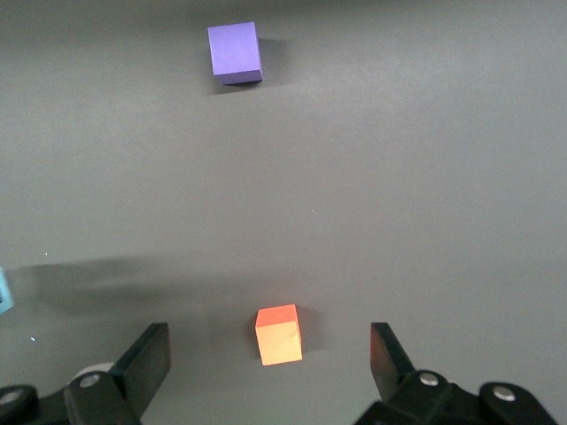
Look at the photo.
### Check: the orange block at pixel 279,334 nearer than 30 cm to camera? (yes/no)
No

### Distance, the purple block at pixel 236,53 to pixel 89,274? (in cm)
Around 41.4 cm

### distance camera the purple block at pixel 236,53
(in cm)
Around 44.8 cm

### Measure the straight-line distance from the orange block at pixel 279,334 to pixel 252,206. (in cm)
Around 19.5 cm

### Tell me the distance between the camera and pixel 252,206. (in cm)
Around 53.3 cm

### Camera distance of pixel 513,82? (in cm)
Around 50.3 cm

### distance camera pixel 523,223
(in cm)
Around 53.5 cm

